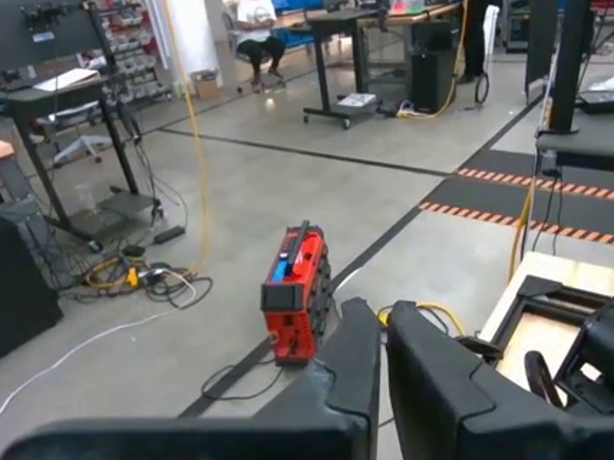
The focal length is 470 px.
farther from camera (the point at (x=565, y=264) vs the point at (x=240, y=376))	point at (x=240, y=376)
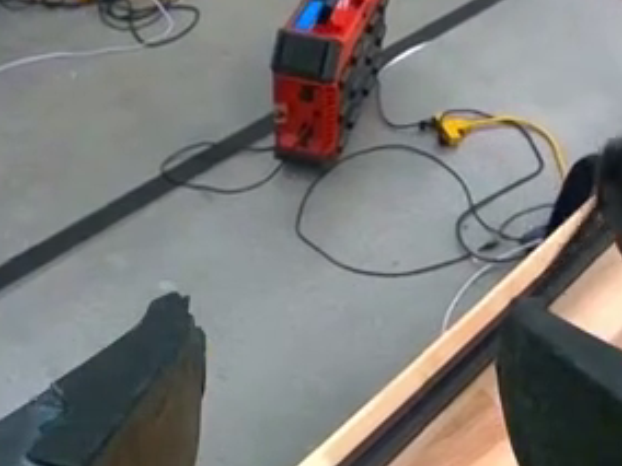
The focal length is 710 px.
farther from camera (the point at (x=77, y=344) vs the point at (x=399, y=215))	point at (x=399, y=215)
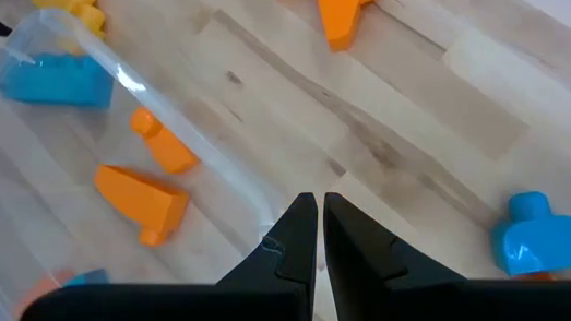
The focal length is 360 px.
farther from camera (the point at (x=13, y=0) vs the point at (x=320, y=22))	point at (x=13, y=0)
